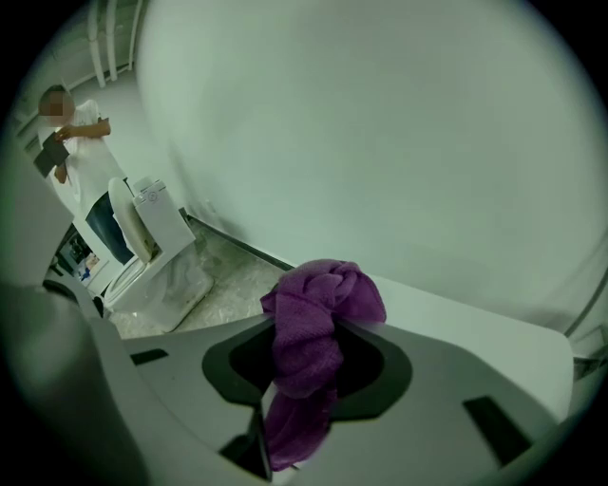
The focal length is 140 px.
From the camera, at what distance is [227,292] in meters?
0.80

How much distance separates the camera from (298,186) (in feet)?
1.37

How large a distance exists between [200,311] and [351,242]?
93.2cm

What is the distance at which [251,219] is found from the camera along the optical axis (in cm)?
72.5

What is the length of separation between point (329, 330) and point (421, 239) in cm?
34.1

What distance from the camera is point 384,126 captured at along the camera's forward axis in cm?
20.4

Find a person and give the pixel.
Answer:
(75,128)

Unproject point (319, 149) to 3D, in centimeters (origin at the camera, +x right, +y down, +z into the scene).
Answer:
(3.1, -22.3, 30.8)

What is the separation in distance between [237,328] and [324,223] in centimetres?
41.2

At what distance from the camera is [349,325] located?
0.08 meters

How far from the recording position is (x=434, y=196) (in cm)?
22.4

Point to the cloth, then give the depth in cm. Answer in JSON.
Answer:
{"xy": [312, 347], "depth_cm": 7.7}

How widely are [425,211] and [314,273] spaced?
299 mm

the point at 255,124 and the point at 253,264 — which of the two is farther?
the point at 253,264

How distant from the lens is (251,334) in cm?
6.7

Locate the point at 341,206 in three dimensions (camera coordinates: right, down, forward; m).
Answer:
(0.095, -0.098, 0.378)

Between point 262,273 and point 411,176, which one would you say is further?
point 262,273

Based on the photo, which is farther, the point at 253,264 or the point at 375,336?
the point at 253,264

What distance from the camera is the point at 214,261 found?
41.64 inches
